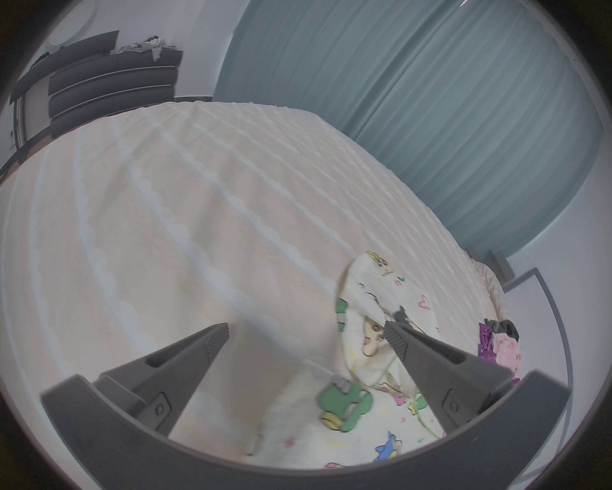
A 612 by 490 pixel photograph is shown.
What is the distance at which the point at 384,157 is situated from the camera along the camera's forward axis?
103.0cm

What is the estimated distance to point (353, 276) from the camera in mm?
173

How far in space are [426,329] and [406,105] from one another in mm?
1284

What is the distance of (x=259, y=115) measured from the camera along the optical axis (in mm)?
408

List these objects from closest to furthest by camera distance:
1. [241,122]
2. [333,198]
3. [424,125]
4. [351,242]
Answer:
[351,242] → [333,198] → [241,122] → [424,125]

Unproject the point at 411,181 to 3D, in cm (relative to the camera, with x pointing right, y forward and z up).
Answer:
(77.7, 103.3, 45.6)

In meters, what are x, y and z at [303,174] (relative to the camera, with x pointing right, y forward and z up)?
(-0.003, 0.292, 0.130)

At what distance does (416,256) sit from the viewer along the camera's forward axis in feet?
1.10

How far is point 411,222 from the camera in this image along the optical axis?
456 millimetres

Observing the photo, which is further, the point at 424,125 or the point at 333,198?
the point at 424,125

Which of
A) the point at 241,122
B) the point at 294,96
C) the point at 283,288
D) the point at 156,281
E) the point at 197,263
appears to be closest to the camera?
the point at 156,281

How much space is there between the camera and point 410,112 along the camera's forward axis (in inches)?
30.73

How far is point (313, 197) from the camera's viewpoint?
261 millimetres

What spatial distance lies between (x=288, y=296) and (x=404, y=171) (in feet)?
4.17

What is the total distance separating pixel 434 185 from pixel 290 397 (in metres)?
1.39

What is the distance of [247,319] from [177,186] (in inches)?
6.30

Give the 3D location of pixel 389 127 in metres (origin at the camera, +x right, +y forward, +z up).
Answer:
(0.571, 0.900, 0.791)

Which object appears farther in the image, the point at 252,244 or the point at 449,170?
the point at 449,170

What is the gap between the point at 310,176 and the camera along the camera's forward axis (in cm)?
29.8

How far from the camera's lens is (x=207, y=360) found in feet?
0.22

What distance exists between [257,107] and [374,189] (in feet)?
1.57

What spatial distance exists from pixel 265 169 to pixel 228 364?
10.04 inches

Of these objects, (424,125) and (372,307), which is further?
(424,125)
